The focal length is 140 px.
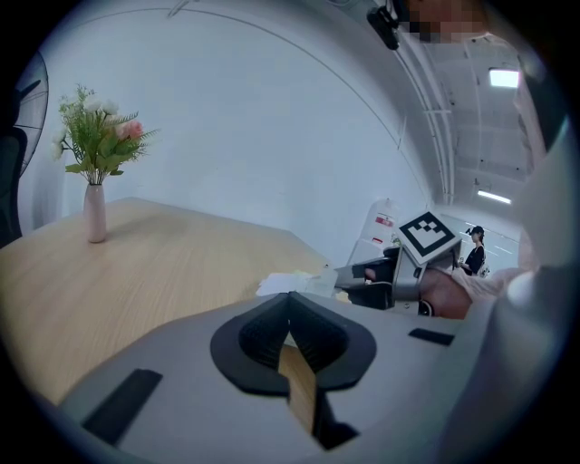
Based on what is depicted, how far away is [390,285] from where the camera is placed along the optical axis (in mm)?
132

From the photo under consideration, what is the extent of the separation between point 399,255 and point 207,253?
0.40 metres

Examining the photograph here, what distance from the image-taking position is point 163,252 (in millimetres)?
247

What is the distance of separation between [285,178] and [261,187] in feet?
0.56

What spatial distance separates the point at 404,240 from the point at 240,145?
0.82m

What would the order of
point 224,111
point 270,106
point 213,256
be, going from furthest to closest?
point 270,106 → point 224,111 → point 213,256

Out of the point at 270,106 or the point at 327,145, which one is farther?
the point at 327,145

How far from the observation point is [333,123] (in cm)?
84.6

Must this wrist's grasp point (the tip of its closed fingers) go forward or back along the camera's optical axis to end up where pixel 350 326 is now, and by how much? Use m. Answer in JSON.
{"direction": "back", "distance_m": 0.053}

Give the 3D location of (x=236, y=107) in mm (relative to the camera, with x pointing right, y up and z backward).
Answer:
(-291, 671, -573)

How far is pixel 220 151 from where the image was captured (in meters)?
0.63

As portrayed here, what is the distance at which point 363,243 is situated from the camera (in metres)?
1.28

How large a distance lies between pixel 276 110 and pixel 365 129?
2.830 ft

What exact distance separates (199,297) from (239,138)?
77.5 centimetres

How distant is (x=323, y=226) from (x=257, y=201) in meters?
0.57

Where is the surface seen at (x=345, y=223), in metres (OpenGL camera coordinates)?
(0.519, 0.054, -1.197)

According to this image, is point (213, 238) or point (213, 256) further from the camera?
point (213, 238)

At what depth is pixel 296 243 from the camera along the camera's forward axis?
0.72 meters

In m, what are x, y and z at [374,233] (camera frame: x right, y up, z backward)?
(0.860, -0.041, -1.240)

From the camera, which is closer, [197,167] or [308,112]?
[197,167]

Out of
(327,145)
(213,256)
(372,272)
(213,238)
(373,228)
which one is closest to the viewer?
(372,272)

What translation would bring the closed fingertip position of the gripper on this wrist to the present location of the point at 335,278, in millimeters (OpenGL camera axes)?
(63, -22, -85)

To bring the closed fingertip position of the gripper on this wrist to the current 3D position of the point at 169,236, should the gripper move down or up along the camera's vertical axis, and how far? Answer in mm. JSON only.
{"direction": "up", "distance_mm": 34}

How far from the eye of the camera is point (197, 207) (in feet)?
2.15

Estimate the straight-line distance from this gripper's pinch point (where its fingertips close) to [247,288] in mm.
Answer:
188

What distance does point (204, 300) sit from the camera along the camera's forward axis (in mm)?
187

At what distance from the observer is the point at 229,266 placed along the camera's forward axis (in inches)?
12.16
